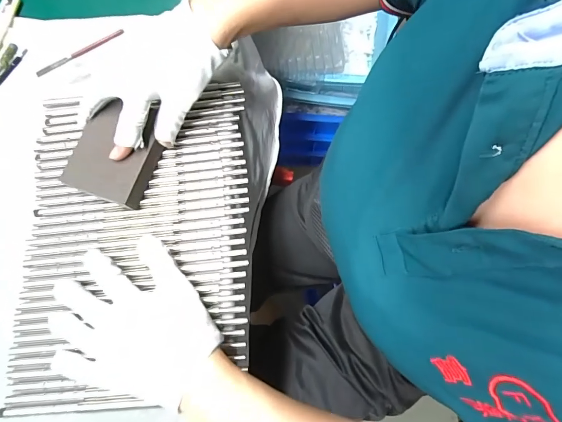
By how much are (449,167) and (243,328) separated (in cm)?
22.0

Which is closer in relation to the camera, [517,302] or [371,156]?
[517,302]

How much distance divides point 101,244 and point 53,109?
0.161 m

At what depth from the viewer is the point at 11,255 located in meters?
0.334

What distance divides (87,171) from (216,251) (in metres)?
0.137

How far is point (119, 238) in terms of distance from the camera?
33.6cm

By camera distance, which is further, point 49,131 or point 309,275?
point 309,275

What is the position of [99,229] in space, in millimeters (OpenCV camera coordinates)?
(-176, 18, 338)

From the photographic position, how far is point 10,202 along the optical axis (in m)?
0.346

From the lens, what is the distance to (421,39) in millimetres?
211

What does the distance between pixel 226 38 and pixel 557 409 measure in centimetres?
31.8

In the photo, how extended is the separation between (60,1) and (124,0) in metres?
0.073

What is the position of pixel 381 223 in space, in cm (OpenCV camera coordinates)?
(6.4, 0.8, 22.0)

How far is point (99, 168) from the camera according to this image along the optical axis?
0.319 meters

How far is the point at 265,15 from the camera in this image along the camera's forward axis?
303mm

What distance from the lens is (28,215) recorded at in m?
0.343

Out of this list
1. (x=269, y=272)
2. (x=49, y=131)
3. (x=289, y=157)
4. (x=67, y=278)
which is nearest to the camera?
(x=67, y=278)

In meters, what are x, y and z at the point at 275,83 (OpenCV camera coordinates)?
(-0.008, -0.181, 0.495)

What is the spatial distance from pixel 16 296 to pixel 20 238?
0.054m

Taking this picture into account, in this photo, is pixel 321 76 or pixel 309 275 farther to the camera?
pixel 321 76

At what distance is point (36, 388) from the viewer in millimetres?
305

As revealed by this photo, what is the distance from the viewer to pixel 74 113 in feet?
1.210

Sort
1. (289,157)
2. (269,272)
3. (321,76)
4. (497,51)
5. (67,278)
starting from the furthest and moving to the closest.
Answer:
(289,157) → (321,76) → (269,272) → (67,278) → (497,51)
